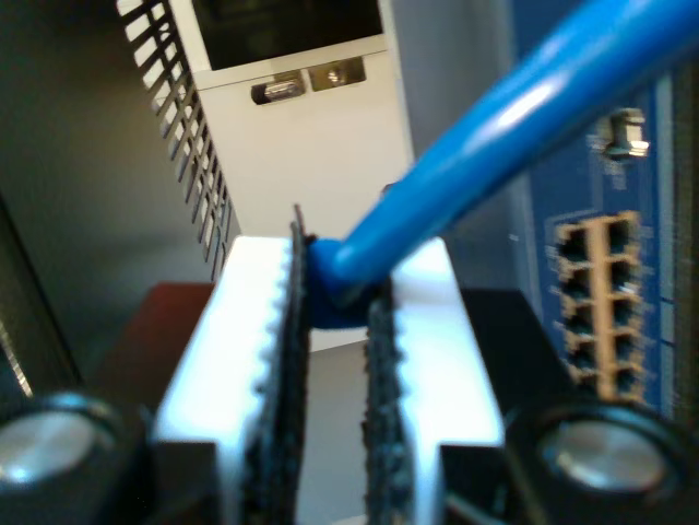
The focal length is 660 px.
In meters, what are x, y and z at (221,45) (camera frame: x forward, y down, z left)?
(1.642, -0.527, 0.335)

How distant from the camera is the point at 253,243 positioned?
103 millimetres

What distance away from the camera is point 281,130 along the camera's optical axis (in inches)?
67.64

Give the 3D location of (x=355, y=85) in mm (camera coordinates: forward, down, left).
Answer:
(1686, -440, 5)

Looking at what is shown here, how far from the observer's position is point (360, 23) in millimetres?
1630

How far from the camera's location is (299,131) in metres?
1.719

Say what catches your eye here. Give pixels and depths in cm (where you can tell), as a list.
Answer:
- thin bright blue Ethernet cable (493, 143)
- white vented box (283, 143): 173.0 cm
- dark blue network switch (595, 296)

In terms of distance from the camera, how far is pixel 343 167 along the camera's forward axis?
174.9 centimetres

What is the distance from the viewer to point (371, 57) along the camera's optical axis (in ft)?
5.459

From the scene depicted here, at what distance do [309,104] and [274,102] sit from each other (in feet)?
0.290

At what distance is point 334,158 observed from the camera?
1741 millimetres

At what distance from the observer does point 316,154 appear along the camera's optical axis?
1.737 m

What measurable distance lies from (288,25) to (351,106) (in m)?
0.245
